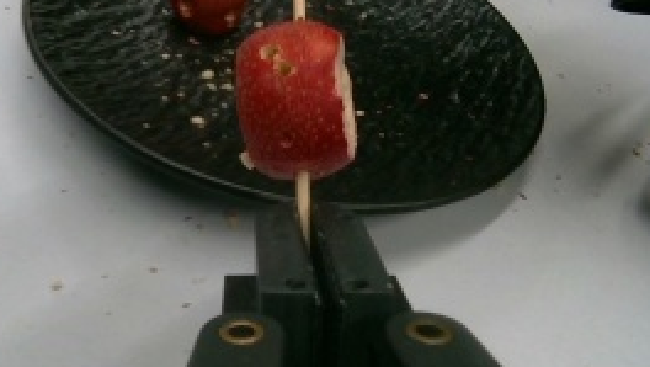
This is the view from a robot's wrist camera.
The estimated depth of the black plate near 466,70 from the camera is 24.4 centimeters.
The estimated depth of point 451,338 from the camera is 7.1 centimeters.
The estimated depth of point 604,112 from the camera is 27.9 centimeters.
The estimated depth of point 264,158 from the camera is 9.1 centimeters.
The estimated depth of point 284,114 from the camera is 8.3 centimeters.
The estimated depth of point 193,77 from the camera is 19.8 centimeters.
